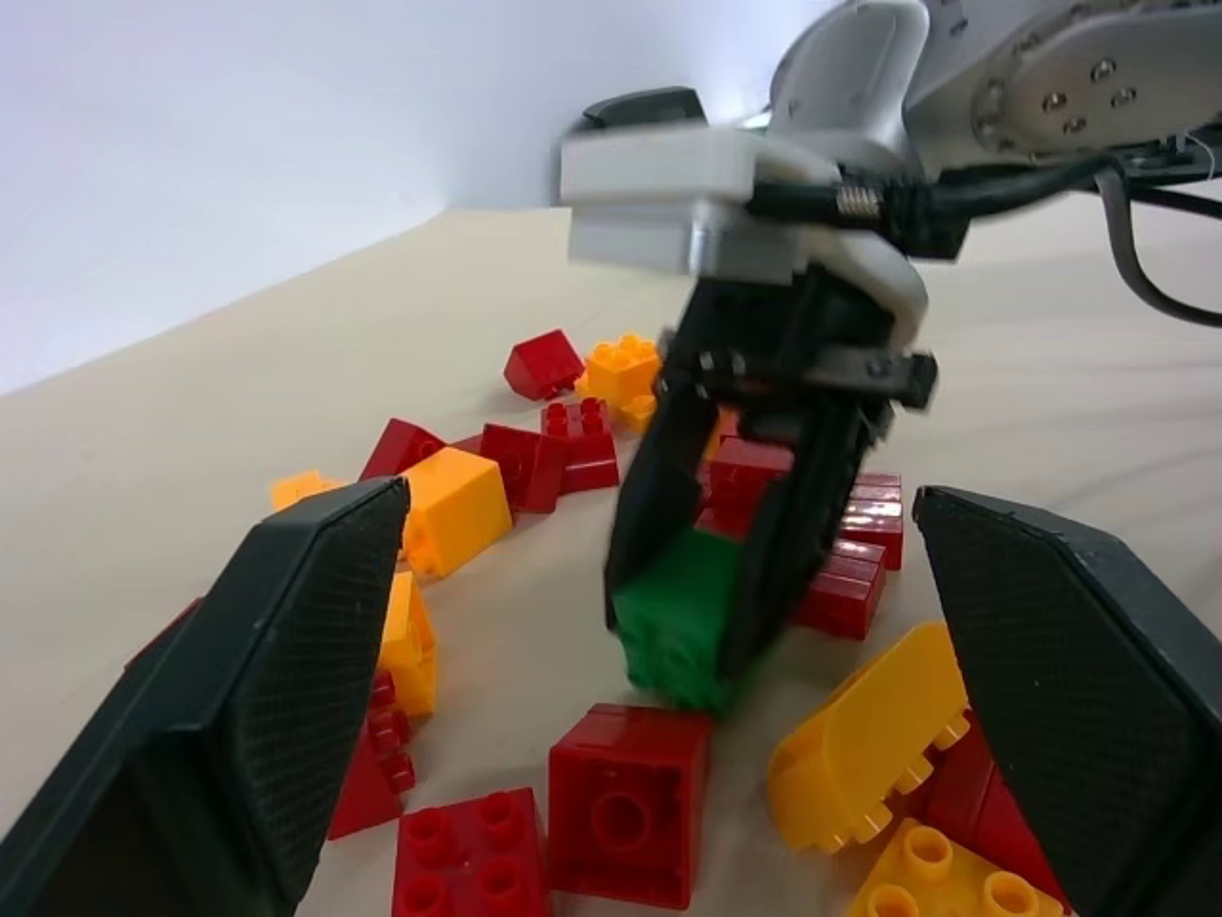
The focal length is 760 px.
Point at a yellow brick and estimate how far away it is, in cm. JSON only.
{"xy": [461, 507], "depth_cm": 28.3}
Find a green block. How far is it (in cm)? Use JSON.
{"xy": [673, 612], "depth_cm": 19.9}
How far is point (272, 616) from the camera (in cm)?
6.4
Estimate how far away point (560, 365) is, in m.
0.41
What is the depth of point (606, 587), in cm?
21.7
